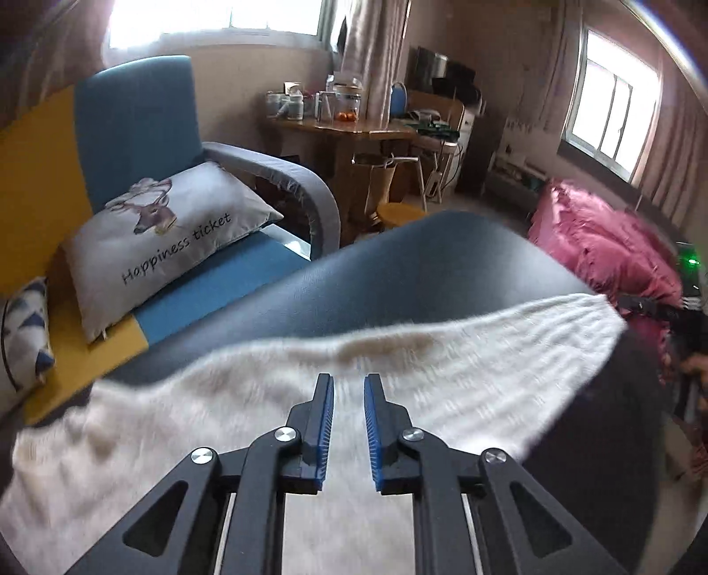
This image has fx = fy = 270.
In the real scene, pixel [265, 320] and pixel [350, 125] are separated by 94.8 centimeters, point to point.
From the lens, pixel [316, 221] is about 50.0 centimeters away.
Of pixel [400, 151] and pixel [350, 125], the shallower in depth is pixel [350, 125].
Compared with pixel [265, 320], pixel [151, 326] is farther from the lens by 19.2 centimeters.
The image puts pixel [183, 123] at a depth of 53.5 centimeters.
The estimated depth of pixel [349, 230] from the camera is 111.5 centimeters.
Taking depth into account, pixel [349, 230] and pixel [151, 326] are 87.5 centimeters apart.
